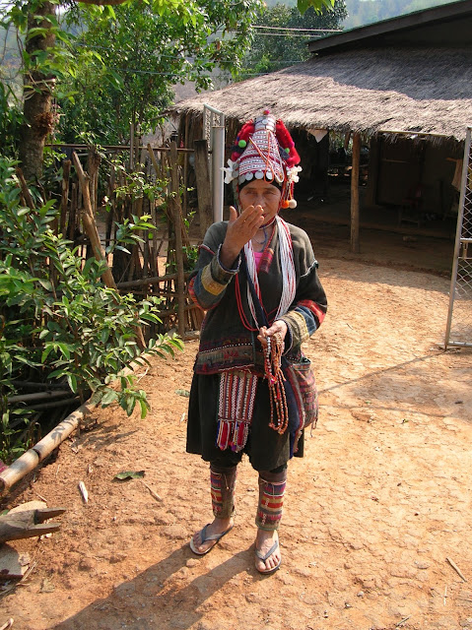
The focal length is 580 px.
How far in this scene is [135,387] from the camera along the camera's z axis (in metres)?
4.11

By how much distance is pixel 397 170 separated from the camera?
42.7 feet

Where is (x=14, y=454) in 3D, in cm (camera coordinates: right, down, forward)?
(-130, 82, 340)

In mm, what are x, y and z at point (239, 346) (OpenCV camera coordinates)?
(15, 122, 2203)

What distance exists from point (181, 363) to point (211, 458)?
2.33m

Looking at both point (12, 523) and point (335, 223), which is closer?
point (12, 523)

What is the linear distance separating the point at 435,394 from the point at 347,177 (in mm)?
15027

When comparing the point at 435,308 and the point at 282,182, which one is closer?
the point at 282,182

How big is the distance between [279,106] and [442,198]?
432cm

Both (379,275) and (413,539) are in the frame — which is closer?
(413,539)

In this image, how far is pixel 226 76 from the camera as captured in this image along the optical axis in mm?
21250

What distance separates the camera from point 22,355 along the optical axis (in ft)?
11.8

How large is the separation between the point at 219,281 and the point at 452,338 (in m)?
4.25

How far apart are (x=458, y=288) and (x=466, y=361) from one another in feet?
10.5

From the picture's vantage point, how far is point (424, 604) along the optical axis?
231 centimetres

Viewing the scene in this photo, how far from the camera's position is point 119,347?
11.4ft

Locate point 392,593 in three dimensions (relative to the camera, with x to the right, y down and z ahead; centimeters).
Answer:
(64, 114, 236)

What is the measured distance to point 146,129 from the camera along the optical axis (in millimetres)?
12789

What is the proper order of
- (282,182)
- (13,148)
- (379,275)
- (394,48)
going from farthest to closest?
(394,48) → (379,275) → (13,148) → (282,182)

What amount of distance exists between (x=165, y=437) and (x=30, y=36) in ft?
8.40

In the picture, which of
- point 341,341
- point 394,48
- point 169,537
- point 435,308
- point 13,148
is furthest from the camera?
point 394,48

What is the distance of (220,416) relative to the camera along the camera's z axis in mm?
2203

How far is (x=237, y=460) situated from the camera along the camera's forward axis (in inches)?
93.1
